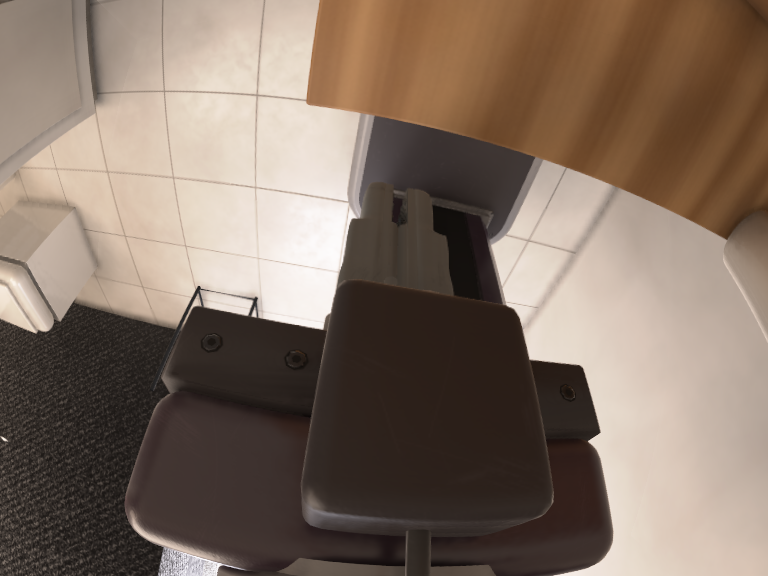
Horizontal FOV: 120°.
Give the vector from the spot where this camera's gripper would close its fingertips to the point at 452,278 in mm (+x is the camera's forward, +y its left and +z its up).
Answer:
(465, -114, -16)

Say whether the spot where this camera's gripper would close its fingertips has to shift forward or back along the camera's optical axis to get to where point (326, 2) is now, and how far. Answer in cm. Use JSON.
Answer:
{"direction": "back", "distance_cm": 3.7}

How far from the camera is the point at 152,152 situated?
3.139 ft

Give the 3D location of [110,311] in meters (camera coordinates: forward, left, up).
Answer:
(1.574, 1.466, -0.126)

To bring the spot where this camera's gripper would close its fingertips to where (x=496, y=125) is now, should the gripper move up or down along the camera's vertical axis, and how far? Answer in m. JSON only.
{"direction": "up", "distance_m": 0.044}

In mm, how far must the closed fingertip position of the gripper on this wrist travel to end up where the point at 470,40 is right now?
84

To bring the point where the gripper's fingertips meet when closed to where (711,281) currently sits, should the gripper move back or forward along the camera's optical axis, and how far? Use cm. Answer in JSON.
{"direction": "forward", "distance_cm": 42.2}

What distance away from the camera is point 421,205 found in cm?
13.6

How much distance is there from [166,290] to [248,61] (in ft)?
3.522

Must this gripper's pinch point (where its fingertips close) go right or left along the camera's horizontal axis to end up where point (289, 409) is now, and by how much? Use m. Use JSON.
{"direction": "left", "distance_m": 0.021}

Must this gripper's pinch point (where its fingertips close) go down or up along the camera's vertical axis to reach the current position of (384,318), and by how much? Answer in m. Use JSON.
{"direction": "down", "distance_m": 0.037}

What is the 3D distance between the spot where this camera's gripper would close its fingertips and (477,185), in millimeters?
660

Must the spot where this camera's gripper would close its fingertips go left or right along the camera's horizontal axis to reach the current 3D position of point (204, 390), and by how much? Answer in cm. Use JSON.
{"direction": "left", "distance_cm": 3.7}

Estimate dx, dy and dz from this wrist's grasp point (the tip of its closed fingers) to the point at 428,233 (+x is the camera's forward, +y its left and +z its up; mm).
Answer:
(-32, -11, -14)

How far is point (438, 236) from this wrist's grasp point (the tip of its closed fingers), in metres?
0.038

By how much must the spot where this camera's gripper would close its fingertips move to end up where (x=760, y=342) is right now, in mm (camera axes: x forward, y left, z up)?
(269, -714, -136)

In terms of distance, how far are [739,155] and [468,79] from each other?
18.2 centimetres

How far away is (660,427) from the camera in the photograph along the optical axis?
2.125ft

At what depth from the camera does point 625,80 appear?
128 mm
